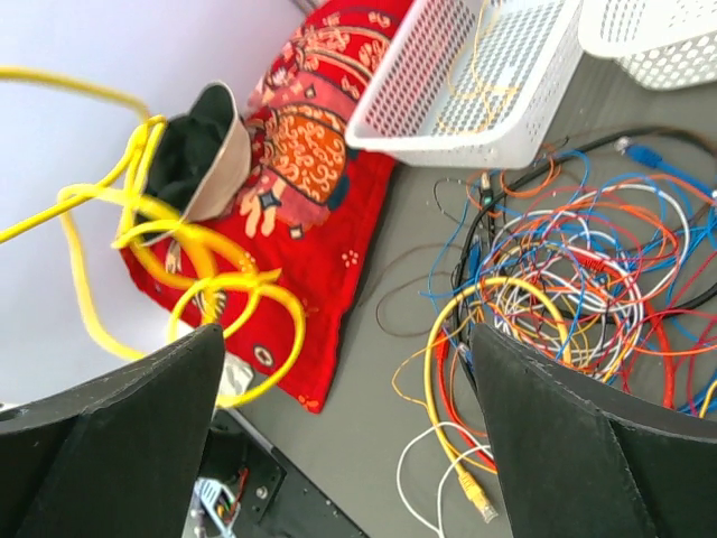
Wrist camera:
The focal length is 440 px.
**Question:** Locate the yellow end connector with one point.
**Answer:** (476, 495)

**Question:** Estimate the distance from the camera to point (124, 406). Answer in millimeters. Leave out the unit.
**Answer:** 83

**Question:** What distance is point (553, 354) from the camera at, in millimeters? Leave out the unit.
**Answer:** 389

